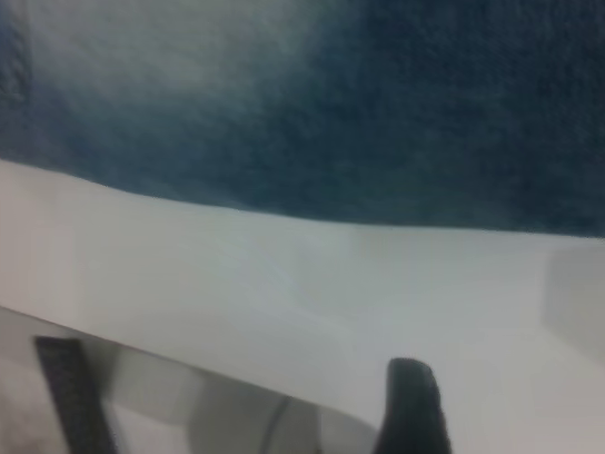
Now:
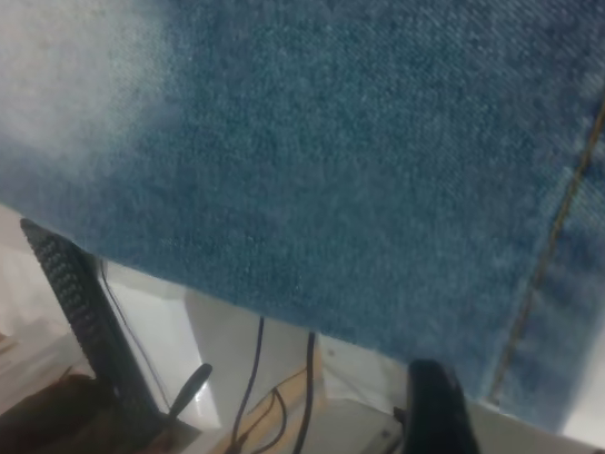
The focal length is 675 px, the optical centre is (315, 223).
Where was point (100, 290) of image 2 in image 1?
[104, 414]
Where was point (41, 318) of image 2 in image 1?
[37, 439]
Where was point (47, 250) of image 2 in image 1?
[57, 369]
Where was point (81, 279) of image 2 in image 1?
[87, 401]
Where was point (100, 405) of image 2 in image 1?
out of view
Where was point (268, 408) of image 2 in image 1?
out of view
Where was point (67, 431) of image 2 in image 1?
out of view
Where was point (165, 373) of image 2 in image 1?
out of view
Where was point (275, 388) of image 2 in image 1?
out of view
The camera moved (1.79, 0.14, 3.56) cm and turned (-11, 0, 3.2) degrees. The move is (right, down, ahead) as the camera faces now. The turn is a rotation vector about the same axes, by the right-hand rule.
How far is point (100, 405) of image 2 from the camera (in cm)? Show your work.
Match in image 1: out of view, so can't triangulate
Depth by eye ≈ 113.7 cm
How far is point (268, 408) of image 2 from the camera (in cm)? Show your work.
Match in image 1: out of view, so can't triangulate
Depth by eye ≈ 112.5 cm
